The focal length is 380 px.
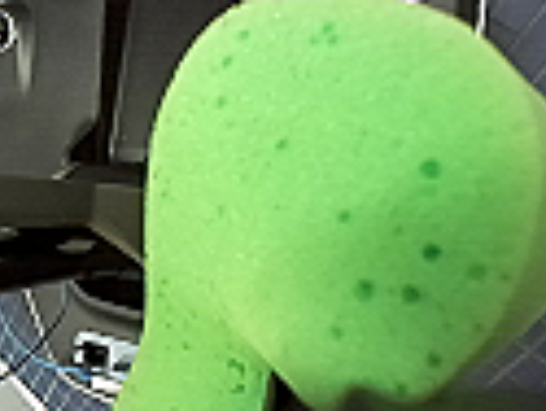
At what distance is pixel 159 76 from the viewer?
479 millimetres

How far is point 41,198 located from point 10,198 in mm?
20

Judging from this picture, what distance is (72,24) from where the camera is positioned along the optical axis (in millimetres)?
480

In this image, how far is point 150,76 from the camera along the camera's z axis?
48.4 cm

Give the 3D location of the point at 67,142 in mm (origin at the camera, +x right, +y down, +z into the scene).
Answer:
(-273, -84, 485)

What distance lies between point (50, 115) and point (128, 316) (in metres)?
0.292

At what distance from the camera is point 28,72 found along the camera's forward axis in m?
0.504

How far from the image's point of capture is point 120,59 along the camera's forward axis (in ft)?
1.617

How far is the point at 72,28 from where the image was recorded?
0.480 metres

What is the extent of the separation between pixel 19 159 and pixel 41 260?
346 mm

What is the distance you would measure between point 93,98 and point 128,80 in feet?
0.172

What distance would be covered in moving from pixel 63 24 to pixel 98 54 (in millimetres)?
77

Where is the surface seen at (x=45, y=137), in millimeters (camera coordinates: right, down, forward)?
(-312, -93, 497)

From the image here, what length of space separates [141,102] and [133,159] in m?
0.075

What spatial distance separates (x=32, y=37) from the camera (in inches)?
19.69

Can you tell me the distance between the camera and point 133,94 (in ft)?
1.606

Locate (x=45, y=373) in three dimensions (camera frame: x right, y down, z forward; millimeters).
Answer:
(-591, 439, 935)

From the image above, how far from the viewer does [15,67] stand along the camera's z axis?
51.0cm
